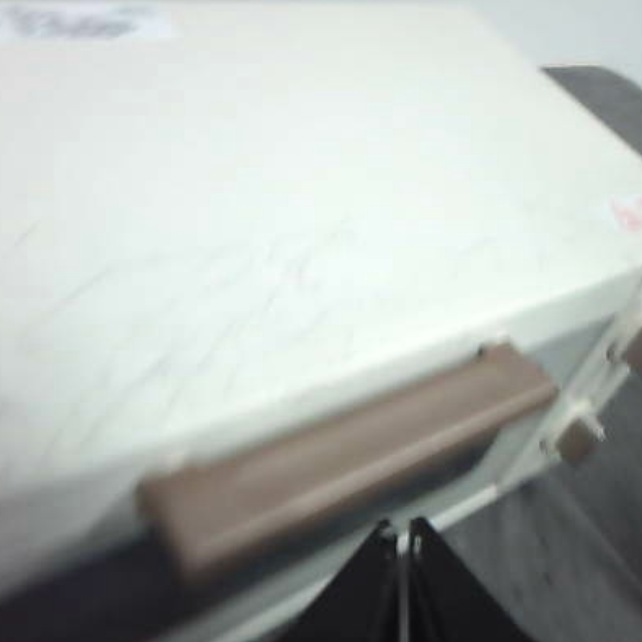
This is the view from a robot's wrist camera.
approach-axis distance from fingertips to the handle at x=346, y=452: 70 mm.
the handle at x=346, y=452 L-R distance from jaws: Left: 16 mm.
